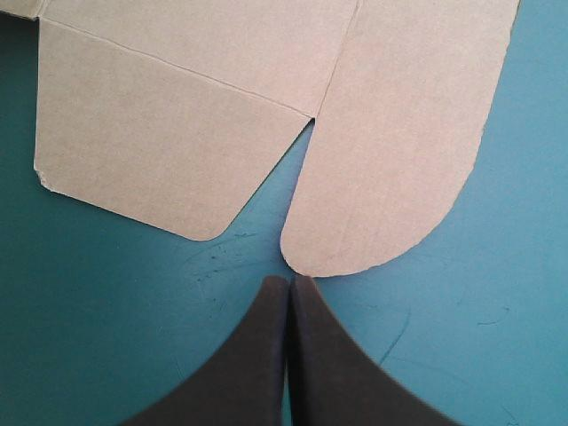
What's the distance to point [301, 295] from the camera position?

~10.4 centimetres

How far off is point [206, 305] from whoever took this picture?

~24.5 centimetres

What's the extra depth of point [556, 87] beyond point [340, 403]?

~20.1 centimetres

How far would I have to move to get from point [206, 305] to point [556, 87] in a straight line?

~24.3 centimetres

